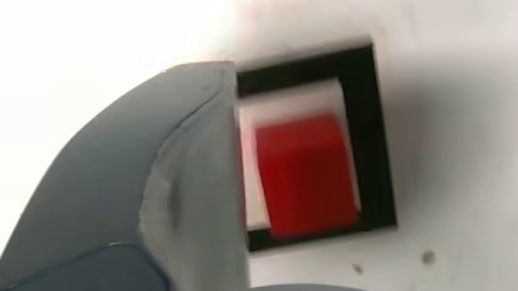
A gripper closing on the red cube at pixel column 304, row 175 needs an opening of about 4.0cm.
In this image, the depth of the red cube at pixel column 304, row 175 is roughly 25.1cm.
